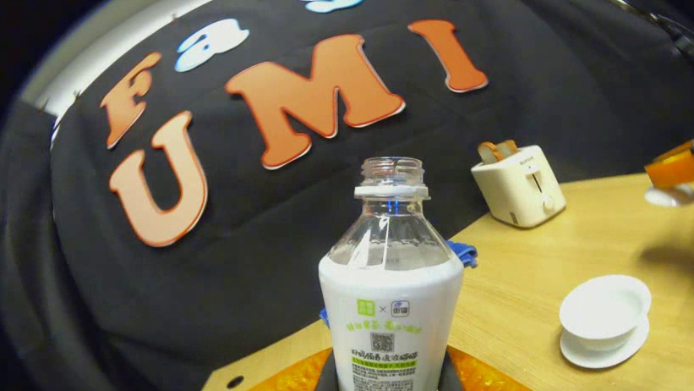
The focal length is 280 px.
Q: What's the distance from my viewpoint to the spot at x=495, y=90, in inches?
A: 28.8 inches
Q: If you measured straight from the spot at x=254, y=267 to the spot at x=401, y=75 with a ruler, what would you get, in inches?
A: 27.2 inches
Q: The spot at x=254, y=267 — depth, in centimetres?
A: 63.7 centimetres
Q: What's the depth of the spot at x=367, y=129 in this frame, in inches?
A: 26.5 inches
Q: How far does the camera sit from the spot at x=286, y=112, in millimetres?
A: 643 millimetres
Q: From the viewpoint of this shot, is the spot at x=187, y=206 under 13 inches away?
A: Nope
